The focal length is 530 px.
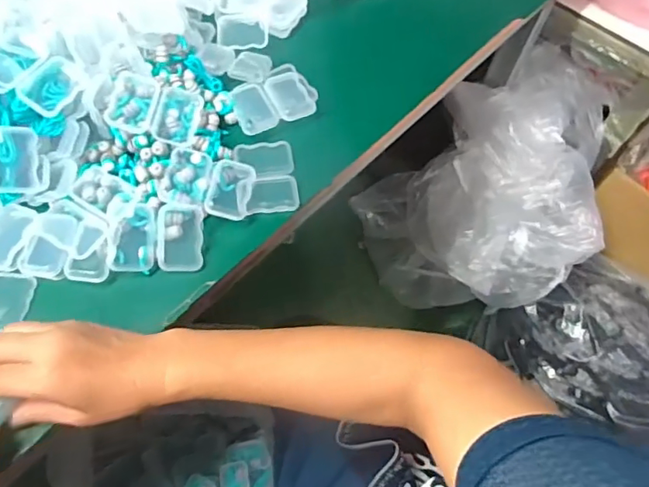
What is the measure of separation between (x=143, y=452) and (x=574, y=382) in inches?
27.26

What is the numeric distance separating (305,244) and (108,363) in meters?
0.917

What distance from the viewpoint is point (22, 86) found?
0.443 meters

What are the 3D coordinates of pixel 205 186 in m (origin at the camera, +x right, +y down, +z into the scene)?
(-0.103, -0.050, 0.456)

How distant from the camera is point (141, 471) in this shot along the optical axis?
657mm

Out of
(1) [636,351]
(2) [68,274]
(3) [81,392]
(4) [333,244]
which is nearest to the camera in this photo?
(3) [81,392]

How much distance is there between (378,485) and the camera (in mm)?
460

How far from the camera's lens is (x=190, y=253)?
0.445 metres

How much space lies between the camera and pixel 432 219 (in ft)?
3.183

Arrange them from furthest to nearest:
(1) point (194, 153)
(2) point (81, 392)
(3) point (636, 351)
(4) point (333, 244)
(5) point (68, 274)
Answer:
(4) point (333, 244), (3) point (636, 351), (1) point (194, 153), (5) point (68, 274), (2) point (81, 392)

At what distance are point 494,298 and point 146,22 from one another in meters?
0.761

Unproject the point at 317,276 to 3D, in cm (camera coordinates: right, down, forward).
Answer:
(-1.7, 7.9, 126.8)

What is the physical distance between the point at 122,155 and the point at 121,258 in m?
0.102

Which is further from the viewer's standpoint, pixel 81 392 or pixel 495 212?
pixel 495 212

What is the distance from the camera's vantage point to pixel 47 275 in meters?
0.431

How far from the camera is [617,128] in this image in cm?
82.4

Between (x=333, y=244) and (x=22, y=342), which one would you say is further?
(x=333, y=244)

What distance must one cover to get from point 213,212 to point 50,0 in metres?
0.272

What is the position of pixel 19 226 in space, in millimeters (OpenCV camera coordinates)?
(-259, -15, 442)

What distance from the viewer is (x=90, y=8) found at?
50.5 centimetres

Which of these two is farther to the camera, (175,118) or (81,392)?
(175,118)

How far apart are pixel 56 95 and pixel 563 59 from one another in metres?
0.713

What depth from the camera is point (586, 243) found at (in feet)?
2.759
